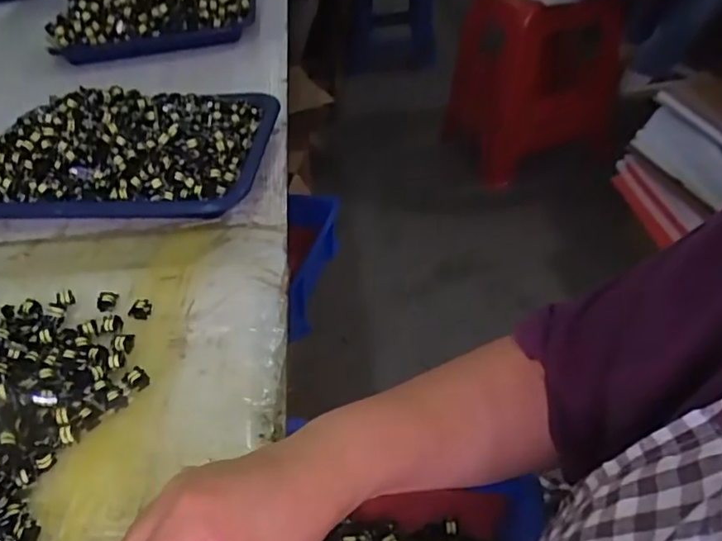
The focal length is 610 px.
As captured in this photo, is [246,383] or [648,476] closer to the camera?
[648,476]

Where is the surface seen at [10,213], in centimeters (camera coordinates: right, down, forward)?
(-36.6, -6.2, 58.9)

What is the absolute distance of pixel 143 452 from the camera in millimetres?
345

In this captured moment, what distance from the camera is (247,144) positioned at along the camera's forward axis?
0.668 metres

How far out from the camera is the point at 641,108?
5.999 feet

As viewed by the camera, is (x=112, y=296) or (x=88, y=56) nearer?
(x=112, y=296)

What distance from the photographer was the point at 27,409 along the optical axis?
1.131ft

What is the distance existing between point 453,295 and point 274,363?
1.154 m

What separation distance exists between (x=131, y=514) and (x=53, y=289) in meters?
0.237

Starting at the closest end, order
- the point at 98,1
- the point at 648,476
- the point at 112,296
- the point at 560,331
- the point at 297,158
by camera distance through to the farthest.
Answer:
the point at 648,476
the point at 560,331
the point at 112,296
the point at 98,1
the point at 297,158

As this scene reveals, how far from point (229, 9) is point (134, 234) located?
54.4 centimetres

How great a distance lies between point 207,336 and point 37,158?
31.8cm

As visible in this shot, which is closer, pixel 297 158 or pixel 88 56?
pixel 88 56

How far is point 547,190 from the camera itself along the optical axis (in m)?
1.780

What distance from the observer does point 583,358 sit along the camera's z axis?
0.334 meters

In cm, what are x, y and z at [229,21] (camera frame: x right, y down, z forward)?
(-21.1, -38.5, 97.1)

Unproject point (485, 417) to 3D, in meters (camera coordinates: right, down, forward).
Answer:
(0.066, 0.083, 0.354)

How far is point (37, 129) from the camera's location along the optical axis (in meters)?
0.601

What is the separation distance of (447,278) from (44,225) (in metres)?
1.092

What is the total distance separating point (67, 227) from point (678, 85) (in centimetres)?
155.5

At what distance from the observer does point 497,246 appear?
1.673 m

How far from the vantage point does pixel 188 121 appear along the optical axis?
636 millimetres

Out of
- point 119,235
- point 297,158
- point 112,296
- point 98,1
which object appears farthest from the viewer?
point 297,158
